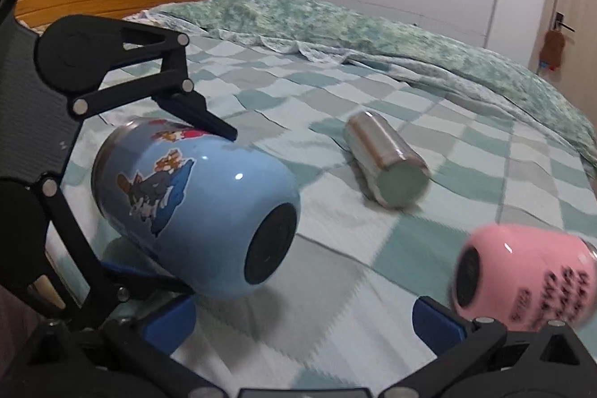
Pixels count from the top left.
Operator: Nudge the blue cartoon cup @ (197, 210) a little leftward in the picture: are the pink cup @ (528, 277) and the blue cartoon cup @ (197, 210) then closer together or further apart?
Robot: Further apart.
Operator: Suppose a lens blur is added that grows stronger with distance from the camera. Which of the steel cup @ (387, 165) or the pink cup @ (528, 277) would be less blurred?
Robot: The pink cup.
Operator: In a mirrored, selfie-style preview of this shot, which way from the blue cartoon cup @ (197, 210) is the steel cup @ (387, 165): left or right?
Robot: Left.
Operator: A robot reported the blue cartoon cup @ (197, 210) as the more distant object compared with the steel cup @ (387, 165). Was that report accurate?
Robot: No.
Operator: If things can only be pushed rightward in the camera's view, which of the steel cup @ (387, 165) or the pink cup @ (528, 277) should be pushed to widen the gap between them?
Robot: The pink cup.
